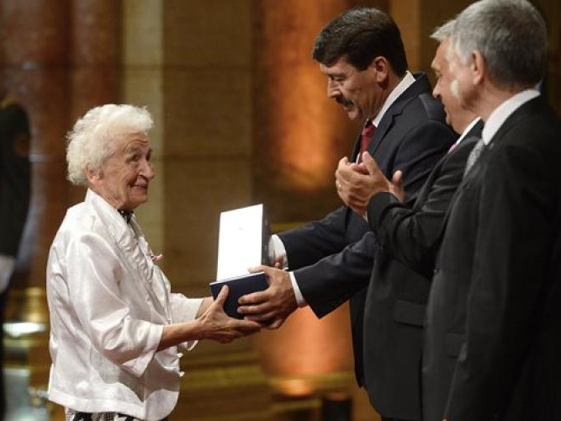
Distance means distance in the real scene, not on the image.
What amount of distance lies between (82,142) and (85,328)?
657mm

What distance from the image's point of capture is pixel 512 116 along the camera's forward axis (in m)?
5.24

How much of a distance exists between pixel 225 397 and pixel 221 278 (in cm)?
477

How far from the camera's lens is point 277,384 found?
40.9 feet

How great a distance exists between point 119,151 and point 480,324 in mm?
2160

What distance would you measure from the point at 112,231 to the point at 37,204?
5557 mm

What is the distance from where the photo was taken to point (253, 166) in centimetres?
1273

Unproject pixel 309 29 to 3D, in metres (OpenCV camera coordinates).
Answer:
(0.15, -0.97, 12.74)

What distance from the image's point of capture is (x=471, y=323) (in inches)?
200

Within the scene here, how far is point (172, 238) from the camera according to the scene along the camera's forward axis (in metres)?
12.1

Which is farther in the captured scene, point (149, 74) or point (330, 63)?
point (149, 74)

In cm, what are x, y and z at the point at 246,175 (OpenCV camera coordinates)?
(-18, -18, 1235)

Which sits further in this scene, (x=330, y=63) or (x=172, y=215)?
(x=172, y=215)

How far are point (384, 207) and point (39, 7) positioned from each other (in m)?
6.12

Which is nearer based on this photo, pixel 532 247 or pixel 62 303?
pixel 532 247

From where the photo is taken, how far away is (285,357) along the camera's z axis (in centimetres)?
1256

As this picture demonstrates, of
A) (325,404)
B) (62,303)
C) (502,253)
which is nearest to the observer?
(502,253)

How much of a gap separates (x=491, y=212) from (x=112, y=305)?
71.7 inches

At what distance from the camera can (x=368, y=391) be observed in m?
6.95

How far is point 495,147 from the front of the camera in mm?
5123

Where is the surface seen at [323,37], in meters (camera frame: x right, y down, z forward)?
(0.14, -0.56, 7.63)

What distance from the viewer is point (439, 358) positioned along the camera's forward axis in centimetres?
556

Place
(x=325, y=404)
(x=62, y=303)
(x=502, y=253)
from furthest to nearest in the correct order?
1. (x=325, y=404)
2. (x=62, y=303)
3. (x=502, y=253)
